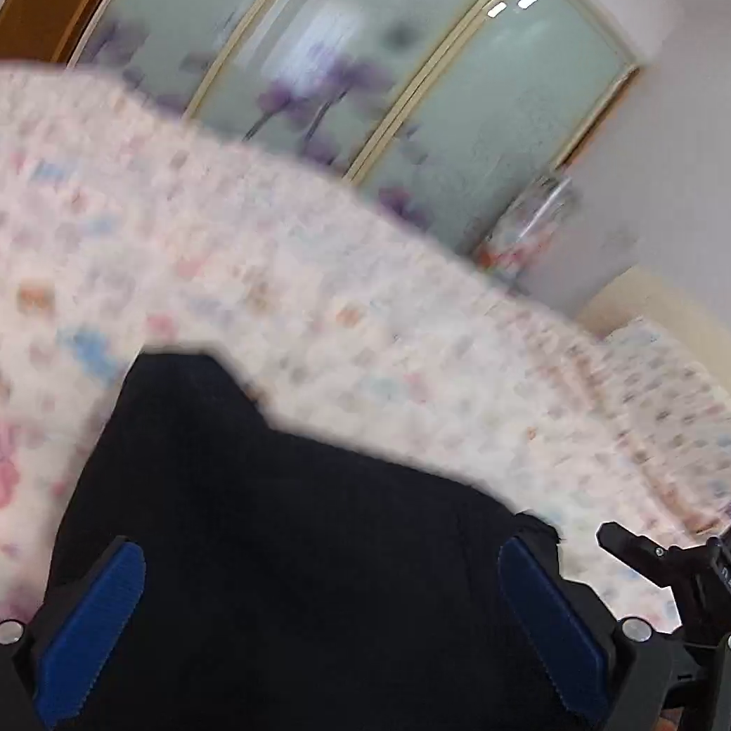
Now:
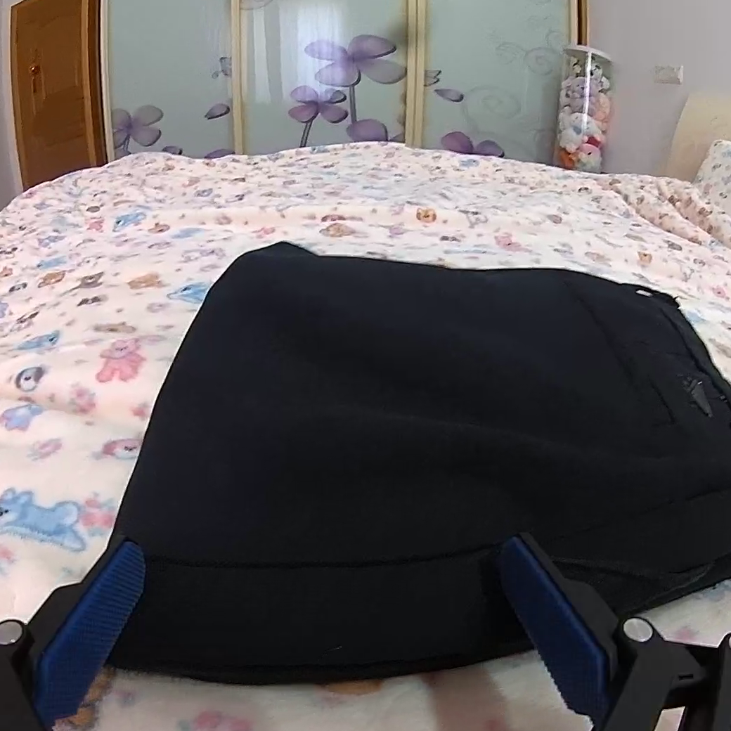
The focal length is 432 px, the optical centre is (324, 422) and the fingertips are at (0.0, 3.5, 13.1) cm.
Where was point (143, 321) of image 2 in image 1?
[21, 378]
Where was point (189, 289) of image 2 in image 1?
[82, 343]
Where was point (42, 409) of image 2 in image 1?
out of view
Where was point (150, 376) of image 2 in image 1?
[25, 511]
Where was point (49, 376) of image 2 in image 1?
out of view
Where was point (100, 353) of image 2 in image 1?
out of view
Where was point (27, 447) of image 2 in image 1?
out of view
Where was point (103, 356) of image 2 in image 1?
out of view
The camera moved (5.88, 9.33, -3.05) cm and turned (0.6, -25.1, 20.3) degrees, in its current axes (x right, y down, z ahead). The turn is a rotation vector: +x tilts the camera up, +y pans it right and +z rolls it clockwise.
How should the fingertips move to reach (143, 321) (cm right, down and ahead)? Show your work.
Match in image 1: (21, 378)
Lens distortion: too large to triangulate
Estimated depth ≈ 28.3 cm
Right of the camera ≈ -13.0 cm
Down from the camera ≈ -7.2 cm
From the fingertips = (right, down, depth) - fingertips = (-13.0, -7.2, 28.3) - (0.0, 3.5, 13.1) = (-13.0, -10.7, 15.2) cm
If I closed now, would that point be between the fingertips? no
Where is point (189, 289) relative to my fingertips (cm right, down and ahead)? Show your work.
Match in image 1: (82, 343)
Lens distortion: too large to triangulate
Estimated depth ≈ 32.1 cm
Right of the camera ≈ -10.8 cm
Down from the camera ≈ -10.6 cm
From the fingertips = (right, down, depth) - fingertips = (-10.8, -10.6, 32.1) - (0.0, 3.5, 13.1) = (-10.8, -14.1, 19.0) cm
If I closed now, would that point be between the fingertips? no
